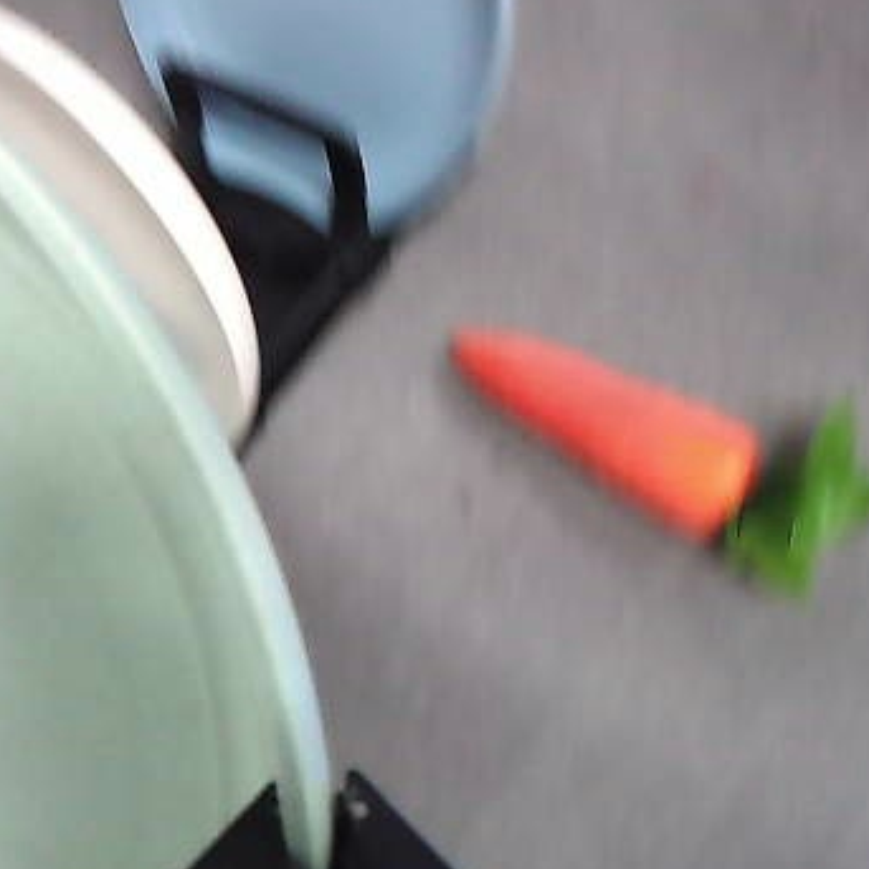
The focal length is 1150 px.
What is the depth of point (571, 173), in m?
0.523
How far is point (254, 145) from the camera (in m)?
0.535
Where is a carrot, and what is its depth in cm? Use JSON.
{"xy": [662, 449], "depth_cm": 42.8}
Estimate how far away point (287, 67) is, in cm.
50.9
